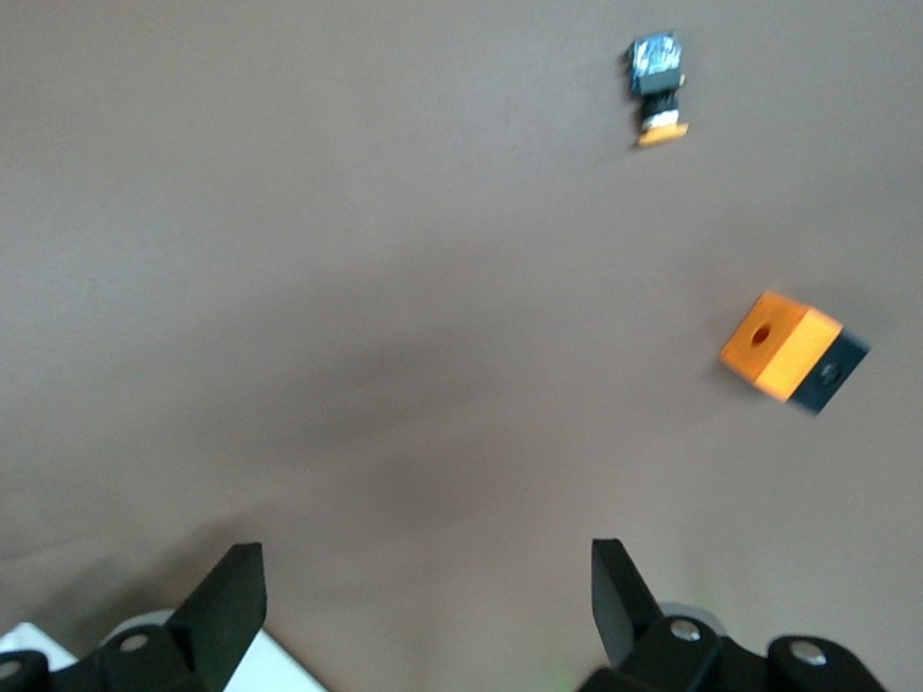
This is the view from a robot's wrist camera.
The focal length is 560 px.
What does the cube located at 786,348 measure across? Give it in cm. 9.5 cm
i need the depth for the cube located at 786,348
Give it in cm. 45.3 cm
